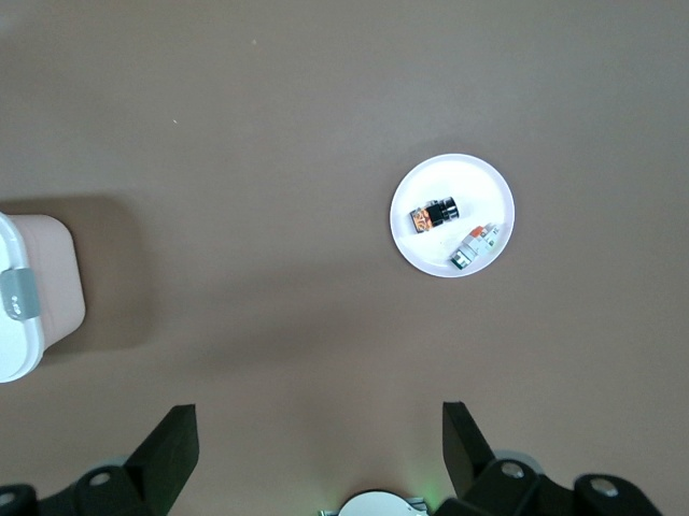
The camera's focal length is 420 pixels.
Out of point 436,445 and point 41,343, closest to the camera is point 41,343.
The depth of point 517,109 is 607 millimetres.
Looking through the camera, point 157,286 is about 674 millimetres away.
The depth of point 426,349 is 677 millimetres.
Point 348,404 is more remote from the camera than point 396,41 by 103 millimetres.
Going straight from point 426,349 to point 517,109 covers 393 millimetres.
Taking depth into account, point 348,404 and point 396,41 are 573 millimetres apart.
